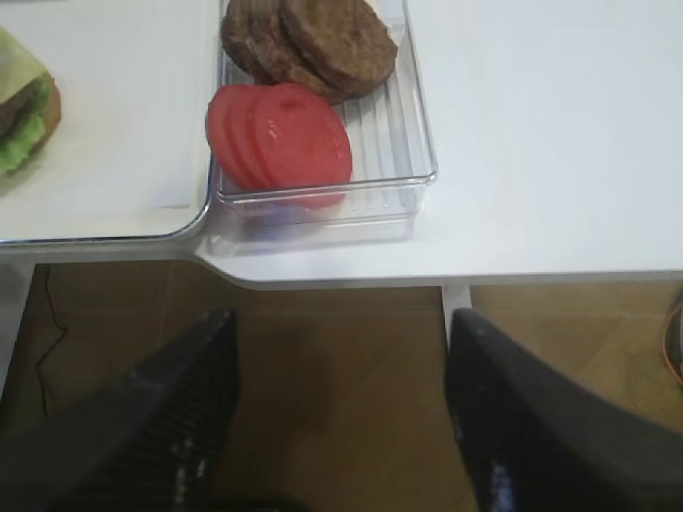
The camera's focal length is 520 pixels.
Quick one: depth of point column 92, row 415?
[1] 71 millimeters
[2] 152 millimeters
1
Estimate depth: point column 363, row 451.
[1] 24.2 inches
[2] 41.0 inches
2
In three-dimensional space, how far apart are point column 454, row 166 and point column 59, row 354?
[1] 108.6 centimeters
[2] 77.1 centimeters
1
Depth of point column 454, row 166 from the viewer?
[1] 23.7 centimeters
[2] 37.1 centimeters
2
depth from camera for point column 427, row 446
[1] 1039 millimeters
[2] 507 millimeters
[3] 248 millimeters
1
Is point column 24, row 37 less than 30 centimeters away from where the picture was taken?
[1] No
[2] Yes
1
